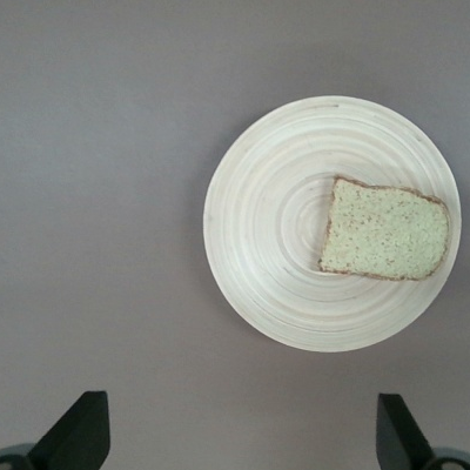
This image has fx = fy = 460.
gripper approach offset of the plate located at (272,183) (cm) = 39.3
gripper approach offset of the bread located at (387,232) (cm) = 37.9
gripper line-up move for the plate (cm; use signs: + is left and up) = -1.0, 10.5
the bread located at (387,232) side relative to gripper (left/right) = right
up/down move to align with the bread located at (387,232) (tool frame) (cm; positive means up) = 4.8
